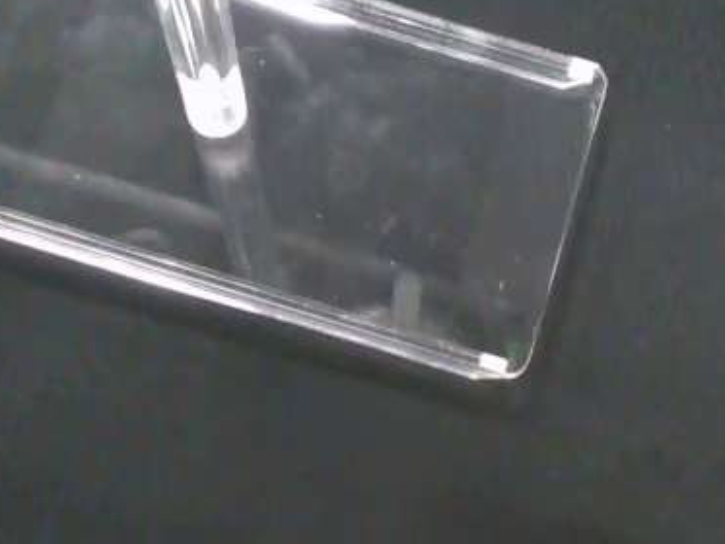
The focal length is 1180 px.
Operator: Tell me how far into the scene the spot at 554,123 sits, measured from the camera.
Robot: Depth: 330 millimetres.
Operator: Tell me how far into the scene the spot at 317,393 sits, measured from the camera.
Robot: Depth: 303 millimetres.
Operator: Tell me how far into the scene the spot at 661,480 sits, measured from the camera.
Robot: Depth: 295 millimetres.
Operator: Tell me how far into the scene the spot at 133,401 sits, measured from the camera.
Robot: Depth: 302 millimetres.
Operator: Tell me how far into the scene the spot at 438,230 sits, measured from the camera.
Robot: Depth: 318 millimetres.
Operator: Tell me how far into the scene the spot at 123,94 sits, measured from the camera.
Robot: Depth: 332 millimetres.
